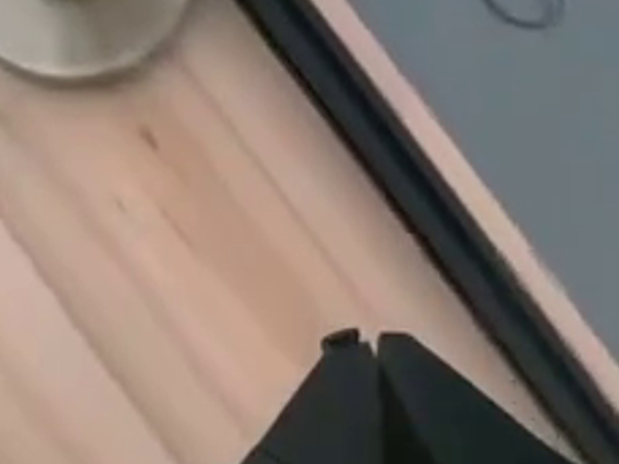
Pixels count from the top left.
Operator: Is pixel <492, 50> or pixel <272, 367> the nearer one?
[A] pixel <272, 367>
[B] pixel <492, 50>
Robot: [A]
